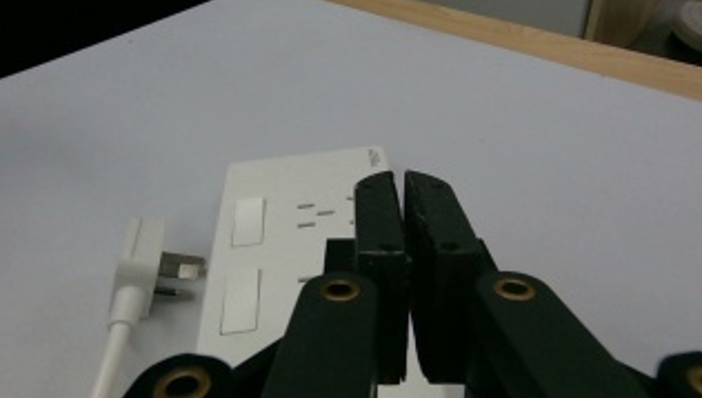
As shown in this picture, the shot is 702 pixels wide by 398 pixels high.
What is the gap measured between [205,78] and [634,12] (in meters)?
1.560

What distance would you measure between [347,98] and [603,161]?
17.1 cm

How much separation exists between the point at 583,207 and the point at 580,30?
125.6 centimetres

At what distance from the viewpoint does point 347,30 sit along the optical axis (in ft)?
1.435

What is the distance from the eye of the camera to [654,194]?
0.247 m

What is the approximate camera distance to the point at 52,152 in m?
0.326

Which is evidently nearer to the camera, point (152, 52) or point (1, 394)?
point (1, 394)

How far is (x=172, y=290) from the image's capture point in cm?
22.1

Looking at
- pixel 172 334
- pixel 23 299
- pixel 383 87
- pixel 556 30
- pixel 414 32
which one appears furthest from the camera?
pixel 556 30

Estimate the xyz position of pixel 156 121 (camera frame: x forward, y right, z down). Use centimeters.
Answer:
(34.5, -13.9, -5.6)

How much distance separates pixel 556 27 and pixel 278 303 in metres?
1.384

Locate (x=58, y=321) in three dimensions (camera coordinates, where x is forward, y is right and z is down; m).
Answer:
(0.220, -0.132, 0.055)

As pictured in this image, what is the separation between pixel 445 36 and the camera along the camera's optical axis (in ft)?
1.344

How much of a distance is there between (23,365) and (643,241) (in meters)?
0.279

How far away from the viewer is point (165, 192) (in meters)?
0.283

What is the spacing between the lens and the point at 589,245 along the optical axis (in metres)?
0.226

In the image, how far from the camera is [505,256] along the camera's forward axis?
0.225 m

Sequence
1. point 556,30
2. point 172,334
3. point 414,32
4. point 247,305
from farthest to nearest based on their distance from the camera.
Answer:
point 556,30 > point 414,32 > point 172,334 > point 247,305

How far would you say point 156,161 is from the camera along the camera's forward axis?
307 millimetres

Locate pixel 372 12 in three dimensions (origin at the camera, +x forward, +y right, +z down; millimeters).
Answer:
(507, 23, -199)

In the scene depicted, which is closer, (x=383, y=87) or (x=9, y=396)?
(x=9, y=396)

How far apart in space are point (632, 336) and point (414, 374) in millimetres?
95

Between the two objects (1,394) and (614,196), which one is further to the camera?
(614,196)
